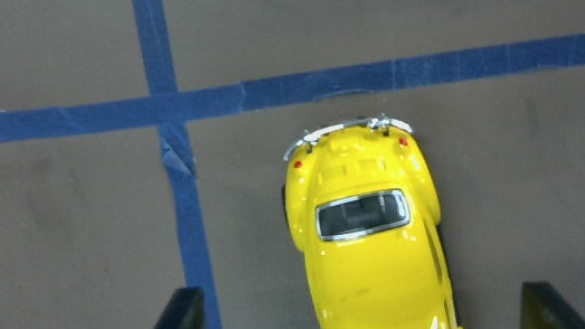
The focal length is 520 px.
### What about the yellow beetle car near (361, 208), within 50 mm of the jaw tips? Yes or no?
yes

